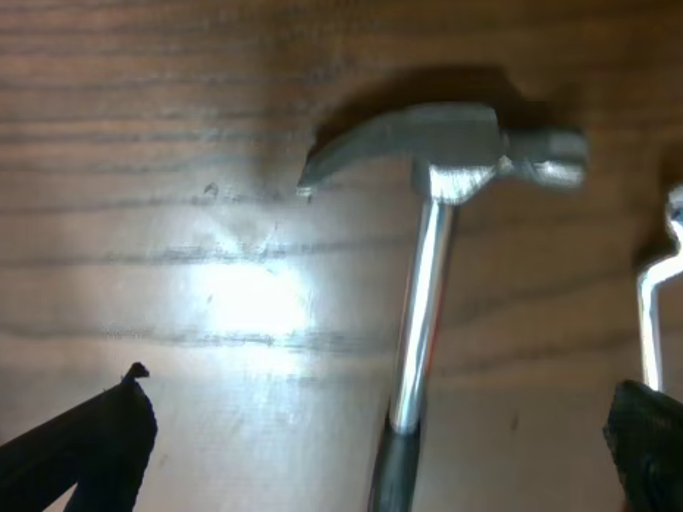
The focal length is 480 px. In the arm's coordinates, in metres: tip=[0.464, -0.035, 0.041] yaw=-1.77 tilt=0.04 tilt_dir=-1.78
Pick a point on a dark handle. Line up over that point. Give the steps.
Dark handle: pixel (398, 452)
Going straight down, the gripper lands at: (370, 290)
Error right in the image ≈ 0.010 m
Error up in the image ≈ -0.065 m
Image right, in the arm's axes = (cos(yaw), sin(yaw)) = (cos(-1.77), sin(-1.77)) = (-0.198, -0.980)
Image up, in the arm's axes = (-sin(yaw), cos(yaw)) = (0.980, -0.198)
Move = error right × image right + error up × image up = 0.010 × (-0.198, -0.980) + (-0.065) × (0.980, -0.198) = (-0.066, 0.003) m
Goal = tip + move = (0.464, -0.035) + (-0.066, 0.003) = (0.398, -0.032) m
Distance to move = √((-0.066)² + 0.003²) = 0.066 m
Lined up to begin with (within 0.02 m)? 0.066 ≥ 0.02, so no
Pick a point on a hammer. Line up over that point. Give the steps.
Hammer: pixel (463, 151)
Going straight down, the gripper lands at: (370, 290)
Error right in the image ≈ 0.021 m
Error up in the image ≈ 0.045 m
Image right, in the arm's axes = (cos(yaw), sin(yaw)) = (cos(-1.77), sin(-1.77)) = (-0.198, -0.980)
Image up, in the arm's axes = (-sin(yaw), cos(yaw)) = (0.980, -0.198)
Move = error right × image right + error up × image up = 0.021 × (-0.198, -0.980) + 0.045 × (0.980, -0.198) = (0.040, -0.029) m
Goal = tip + move = (0.464, -0.035) + (0.040, -0.029) = (0.504, -0.064) m
Distance to move = √(0.040² + (-0.029)²) = 0.049 m
Lined up to begin with (within 0.02 m)? 0.049 ≥ 0.02, so no
